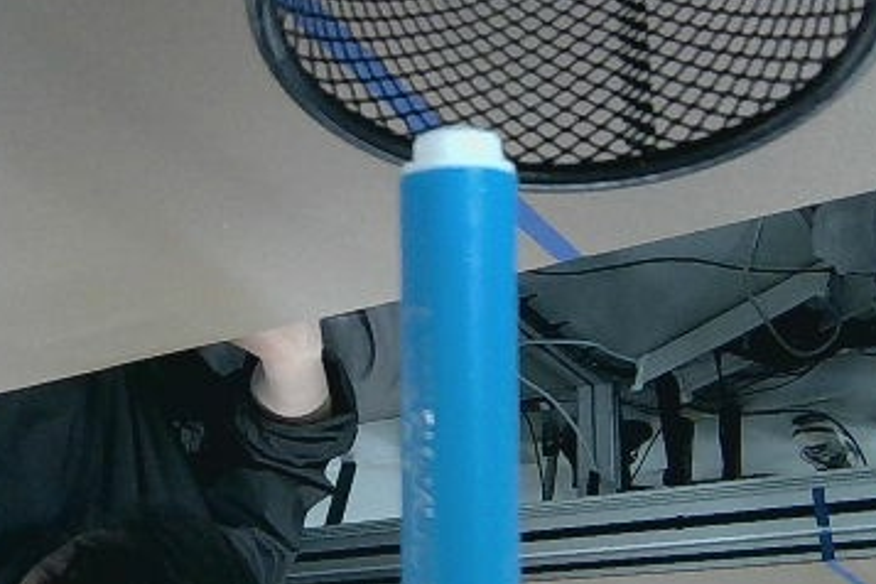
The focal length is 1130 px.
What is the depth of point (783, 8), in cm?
17.5
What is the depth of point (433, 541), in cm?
12.8
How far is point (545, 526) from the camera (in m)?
1.05
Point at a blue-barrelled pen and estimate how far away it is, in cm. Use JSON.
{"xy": [460, 487], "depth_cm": 12.7}
